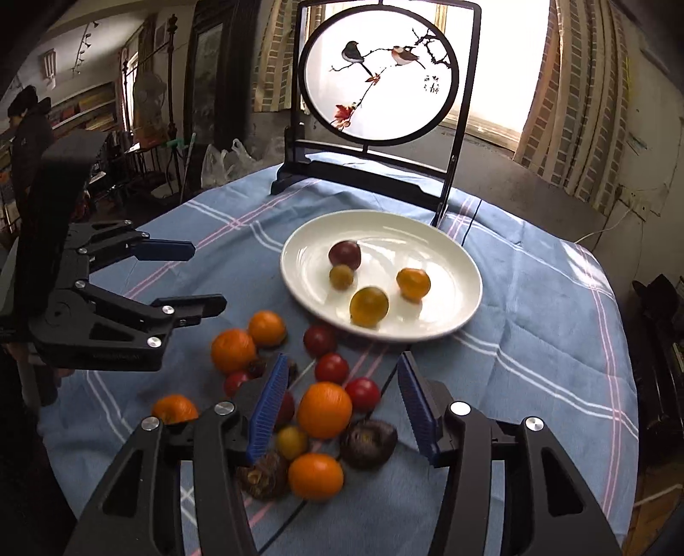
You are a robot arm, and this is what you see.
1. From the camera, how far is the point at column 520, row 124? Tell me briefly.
That's 28.3 inches.
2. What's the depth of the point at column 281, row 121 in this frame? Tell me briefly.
Depth: 50.1 inches.
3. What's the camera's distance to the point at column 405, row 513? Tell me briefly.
The depth is 5.6 inches.
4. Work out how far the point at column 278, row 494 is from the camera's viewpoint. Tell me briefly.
It's roughly 5.6 inches from the lens.
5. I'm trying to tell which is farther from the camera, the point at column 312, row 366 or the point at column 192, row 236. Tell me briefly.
The point at column 192, row 236 is the farther one.
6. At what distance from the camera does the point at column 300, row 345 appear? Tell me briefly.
Its depth is about 10.1 inches.
